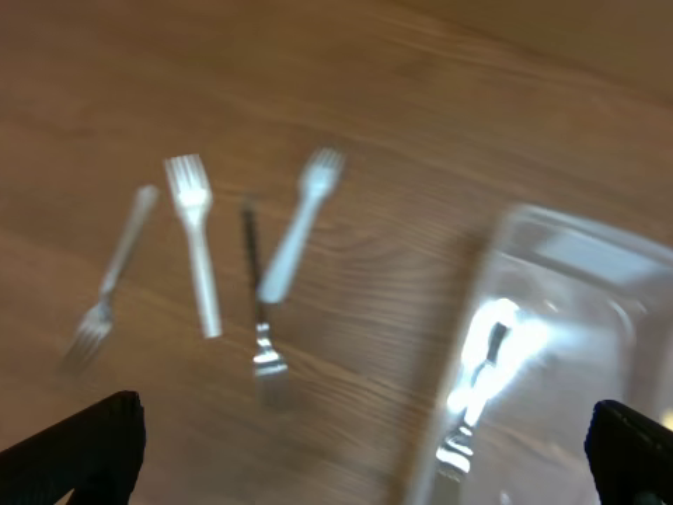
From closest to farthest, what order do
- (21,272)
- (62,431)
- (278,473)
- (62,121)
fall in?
(62,431), (278,473), (21,272), (62,121)

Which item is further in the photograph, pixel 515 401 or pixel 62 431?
pixel 515 401

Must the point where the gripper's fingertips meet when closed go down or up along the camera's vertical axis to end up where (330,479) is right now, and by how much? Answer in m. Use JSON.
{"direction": "down", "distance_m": 0.159}

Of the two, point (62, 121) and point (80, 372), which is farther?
point (62, 121)

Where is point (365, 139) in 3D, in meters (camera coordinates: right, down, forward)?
(0.030, -0.112, 0.454)

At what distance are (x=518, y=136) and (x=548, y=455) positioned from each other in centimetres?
30.2

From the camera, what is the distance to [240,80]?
0.472 meters

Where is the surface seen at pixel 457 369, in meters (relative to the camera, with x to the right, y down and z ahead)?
(0.109, 0.105, 0.401)

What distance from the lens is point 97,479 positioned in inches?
3.31

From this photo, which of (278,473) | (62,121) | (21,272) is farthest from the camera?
(62,121)

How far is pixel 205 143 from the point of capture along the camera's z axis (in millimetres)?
458

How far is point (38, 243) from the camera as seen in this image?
0.441 m

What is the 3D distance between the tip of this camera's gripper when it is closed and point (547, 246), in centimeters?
32.9

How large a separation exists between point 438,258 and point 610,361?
0.600ft

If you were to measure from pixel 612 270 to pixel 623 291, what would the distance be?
4.7 centimetres

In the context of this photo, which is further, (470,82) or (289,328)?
(470,82)

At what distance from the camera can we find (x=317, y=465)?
0.389 m

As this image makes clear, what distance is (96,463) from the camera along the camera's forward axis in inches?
3.23

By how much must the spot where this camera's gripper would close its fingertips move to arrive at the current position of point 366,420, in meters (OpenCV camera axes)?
(0.021, 0.112, 0.301)

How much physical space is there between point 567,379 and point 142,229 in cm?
41.6

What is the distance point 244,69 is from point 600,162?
1.230ft

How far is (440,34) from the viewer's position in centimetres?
47.7

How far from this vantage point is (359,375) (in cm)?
40.4

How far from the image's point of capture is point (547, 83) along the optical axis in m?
0.461

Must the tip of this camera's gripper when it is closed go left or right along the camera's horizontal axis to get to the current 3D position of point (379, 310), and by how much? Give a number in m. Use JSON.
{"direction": "right", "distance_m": 0.034}

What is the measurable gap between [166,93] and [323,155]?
0.567 feet

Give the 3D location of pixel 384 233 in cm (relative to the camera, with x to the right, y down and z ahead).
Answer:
(4.7, -1.8, 43.2)
